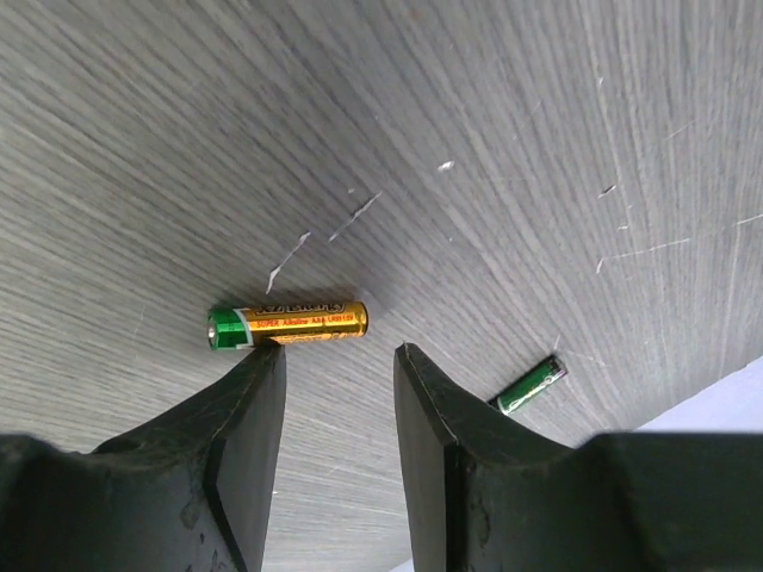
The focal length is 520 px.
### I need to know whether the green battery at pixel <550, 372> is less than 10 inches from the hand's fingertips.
yes

